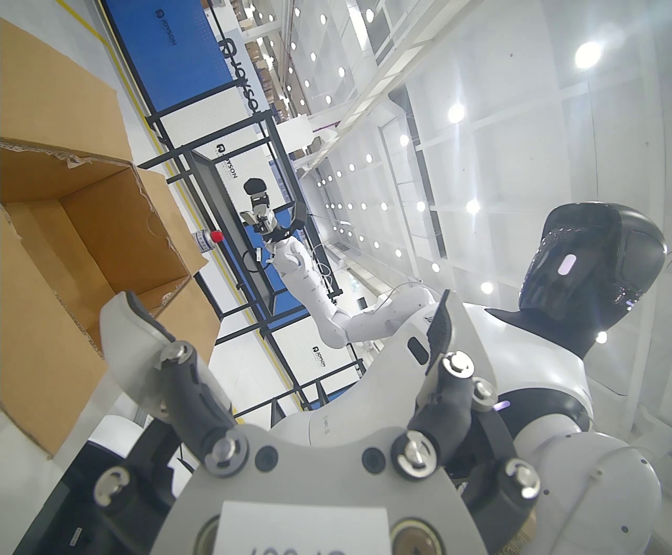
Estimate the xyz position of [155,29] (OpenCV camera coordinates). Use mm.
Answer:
(-1724, -2627, 2346)

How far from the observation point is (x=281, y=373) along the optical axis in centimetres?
355.9

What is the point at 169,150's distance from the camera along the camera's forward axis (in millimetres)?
2692

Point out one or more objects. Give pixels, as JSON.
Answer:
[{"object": "can", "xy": [207, 238]}]

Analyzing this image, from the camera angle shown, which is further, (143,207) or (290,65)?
(290,65)

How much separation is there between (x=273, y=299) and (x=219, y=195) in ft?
1.911

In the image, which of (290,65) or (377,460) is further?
(290,65)

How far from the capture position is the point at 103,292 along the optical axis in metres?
0.459

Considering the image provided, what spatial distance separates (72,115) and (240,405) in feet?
7.329

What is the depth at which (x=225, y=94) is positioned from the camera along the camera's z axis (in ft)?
8.605

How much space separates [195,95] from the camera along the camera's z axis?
2.583 meters

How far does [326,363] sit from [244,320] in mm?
1372

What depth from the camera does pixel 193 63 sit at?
2496 millimetres

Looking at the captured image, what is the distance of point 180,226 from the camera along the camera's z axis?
1.812 feet

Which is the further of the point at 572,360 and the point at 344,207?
the point at 344,207

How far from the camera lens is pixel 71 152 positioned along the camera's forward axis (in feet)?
0.951

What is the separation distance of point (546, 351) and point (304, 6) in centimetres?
780.2

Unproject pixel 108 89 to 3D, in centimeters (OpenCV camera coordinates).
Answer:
(-34.4, -31.3, 37.2)
